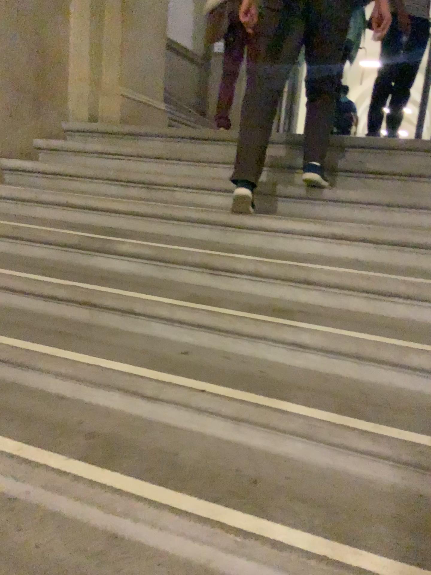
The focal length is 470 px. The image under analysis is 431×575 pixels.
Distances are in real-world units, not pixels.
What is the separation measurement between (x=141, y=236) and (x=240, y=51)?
2060 millimetres

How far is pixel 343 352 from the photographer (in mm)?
1588

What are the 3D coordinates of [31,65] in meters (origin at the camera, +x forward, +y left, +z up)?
(3.21, 1.24, 1.46)

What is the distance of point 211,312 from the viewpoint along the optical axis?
1695 millimetres

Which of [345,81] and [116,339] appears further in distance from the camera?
[345,81]

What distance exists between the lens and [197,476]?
1248 millimetres

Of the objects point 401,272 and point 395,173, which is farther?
point 395,173

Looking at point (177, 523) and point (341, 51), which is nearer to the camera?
point (177, 523)

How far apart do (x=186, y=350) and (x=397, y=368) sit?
2.33ft

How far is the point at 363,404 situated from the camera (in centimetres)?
139

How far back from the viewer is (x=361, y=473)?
4.28 feet

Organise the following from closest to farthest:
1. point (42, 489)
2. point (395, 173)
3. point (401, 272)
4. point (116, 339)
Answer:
1. point (42, 489)
2. point (116, 339)
3. point (401, 272)
4. point (395, 173)

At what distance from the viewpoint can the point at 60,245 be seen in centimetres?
231

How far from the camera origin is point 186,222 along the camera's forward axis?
7.74 ft

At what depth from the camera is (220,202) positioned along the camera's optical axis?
247 cm

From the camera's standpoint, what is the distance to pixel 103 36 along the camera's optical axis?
141 inches

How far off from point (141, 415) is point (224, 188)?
4.75 feet

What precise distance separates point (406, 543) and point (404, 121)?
3450mm

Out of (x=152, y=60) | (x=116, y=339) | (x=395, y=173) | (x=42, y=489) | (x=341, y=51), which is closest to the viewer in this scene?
(x=42, y=489)

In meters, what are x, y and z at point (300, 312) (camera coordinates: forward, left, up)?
(1.75, -0.32, -0.11)

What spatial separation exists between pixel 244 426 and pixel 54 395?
26.6 inches

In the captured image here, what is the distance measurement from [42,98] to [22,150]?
483mm

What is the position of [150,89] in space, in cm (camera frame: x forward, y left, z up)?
(416, 56, 168)
